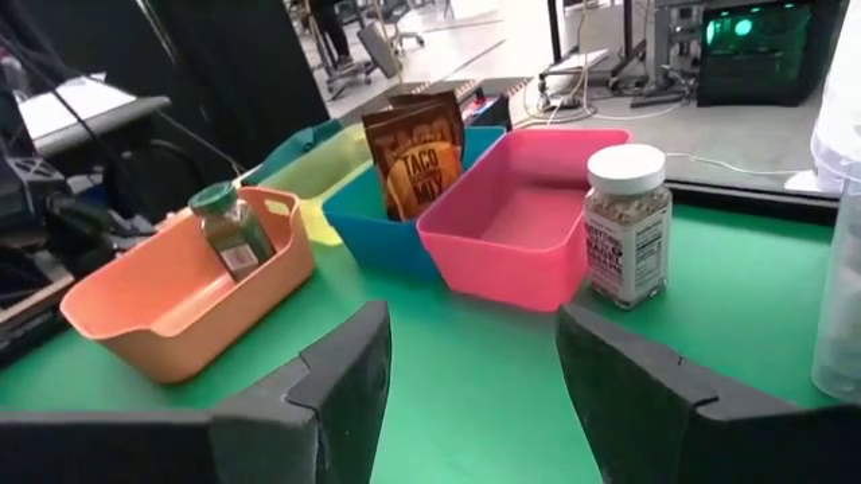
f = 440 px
**A speaker who always confuses left and right asks for 'the left one' of the white-lidded jar at pixel (628,223) and the dark green jar at pixel (232,229) in this picture. Which do they actually want, the dark green jar at pixel (232,229) or the white-lidded jar at pixel (628,223)?**
the white-lidded jar

**If this image were displayed mirrored, would the dark green jar at pixel (232,229) show up on the left or right half?**
right

